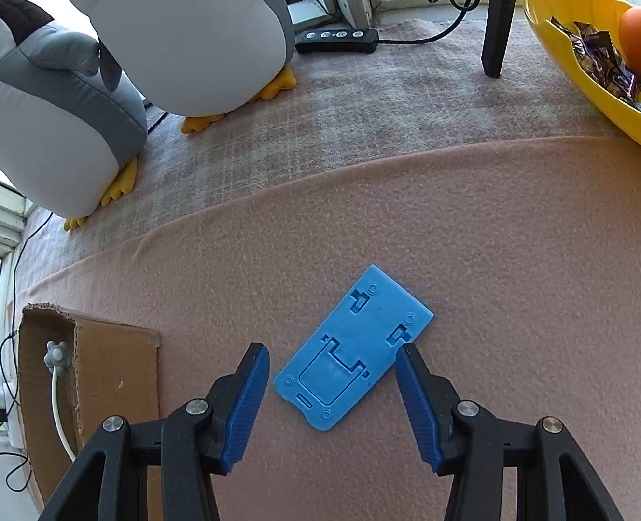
how much farther is the point at (313, 180) compared to the point at (481, 401)
(in mm) Use a full sentence.
Compared with the point at (481, 401), the point at (313, 180) is farther from the lens by 55 mm.

I'd like the distance from the camera to the point at (460, 340). (in mm) Use a full sentence.
Seen from the camera, the point at (460, 340) lies at a depth of 121 mm.

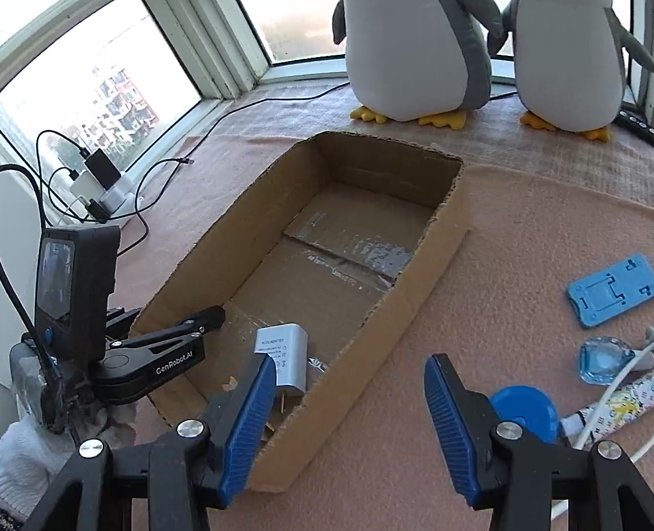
I'd like the distance from the camera to the point at (507, 466). (in mm) Use a full sentence.
Seen from the camera, the point at (507, 466) lies at a depth of 62 mm.

